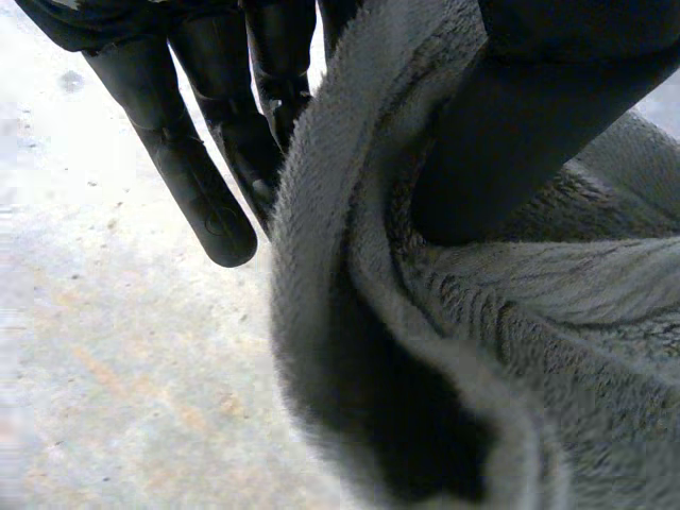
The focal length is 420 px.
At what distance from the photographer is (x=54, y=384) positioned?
0.647 metres

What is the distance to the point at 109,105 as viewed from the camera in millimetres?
784

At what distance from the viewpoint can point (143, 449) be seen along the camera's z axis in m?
0.639

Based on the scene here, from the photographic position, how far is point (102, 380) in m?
0.657

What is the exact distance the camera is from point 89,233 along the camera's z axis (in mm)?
715

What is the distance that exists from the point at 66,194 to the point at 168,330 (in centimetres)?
30.7

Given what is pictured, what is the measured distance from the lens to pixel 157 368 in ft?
2.206

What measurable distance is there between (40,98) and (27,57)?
0.095m

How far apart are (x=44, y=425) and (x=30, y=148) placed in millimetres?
479

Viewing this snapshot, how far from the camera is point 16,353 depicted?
652 millimetres

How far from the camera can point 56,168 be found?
739mm

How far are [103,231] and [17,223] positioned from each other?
141mm

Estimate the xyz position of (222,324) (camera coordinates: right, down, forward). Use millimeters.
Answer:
(-200, 112, 704)

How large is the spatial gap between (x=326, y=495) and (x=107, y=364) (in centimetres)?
40.6

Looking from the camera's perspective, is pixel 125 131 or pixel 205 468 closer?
pixel 205 468

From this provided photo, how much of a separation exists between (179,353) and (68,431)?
194 millimetres

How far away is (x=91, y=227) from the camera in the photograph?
719 mm

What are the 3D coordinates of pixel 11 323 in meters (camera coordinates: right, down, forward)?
(-0.529, 0.104, 0.662)

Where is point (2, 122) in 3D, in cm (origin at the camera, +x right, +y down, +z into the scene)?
(-61.2, -24.6, 74.9)

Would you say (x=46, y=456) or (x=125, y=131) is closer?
(x=46, y=456)

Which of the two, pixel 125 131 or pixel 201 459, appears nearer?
pixel 201 459
